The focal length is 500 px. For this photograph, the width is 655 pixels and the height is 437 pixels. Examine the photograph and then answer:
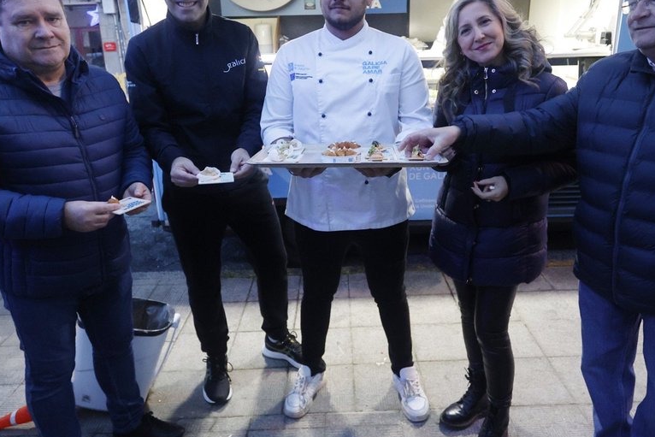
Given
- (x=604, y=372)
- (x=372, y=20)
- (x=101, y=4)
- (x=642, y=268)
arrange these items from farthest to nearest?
(x=101, y=4), (x=372, y=20), (x=604, y=372), (x=642, y=268)

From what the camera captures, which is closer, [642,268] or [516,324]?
[642,268]

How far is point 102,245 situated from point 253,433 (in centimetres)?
121

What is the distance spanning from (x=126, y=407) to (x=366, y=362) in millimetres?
1328

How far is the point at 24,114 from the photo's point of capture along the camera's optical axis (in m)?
1.78

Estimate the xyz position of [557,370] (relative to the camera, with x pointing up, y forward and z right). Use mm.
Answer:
(-868, 2893, 1328)

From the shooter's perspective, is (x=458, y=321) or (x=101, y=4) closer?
(x=458, y=321)

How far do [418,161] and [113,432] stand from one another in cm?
199

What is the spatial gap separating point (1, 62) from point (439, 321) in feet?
9.35

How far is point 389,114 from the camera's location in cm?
222

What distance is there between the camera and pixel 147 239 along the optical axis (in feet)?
17.3

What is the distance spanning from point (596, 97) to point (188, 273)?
204cm

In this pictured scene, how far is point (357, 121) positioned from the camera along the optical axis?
2.22 metres

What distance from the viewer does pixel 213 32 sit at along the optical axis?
92.5 inches

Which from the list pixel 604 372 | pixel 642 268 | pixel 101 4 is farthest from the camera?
pixel 101 4

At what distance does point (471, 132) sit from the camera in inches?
70.6

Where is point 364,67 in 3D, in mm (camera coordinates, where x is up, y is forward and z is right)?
(675, 2162, 168)

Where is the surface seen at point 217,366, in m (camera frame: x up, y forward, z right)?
(-0.80, 2.82, -0.60)

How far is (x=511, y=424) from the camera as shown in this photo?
2532mm

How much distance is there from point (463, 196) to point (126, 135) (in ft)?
4.76

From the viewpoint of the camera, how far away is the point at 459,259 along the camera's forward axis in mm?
2063

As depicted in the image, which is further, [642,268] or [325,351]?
[325,351]

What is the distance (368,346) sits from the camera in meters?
3.20
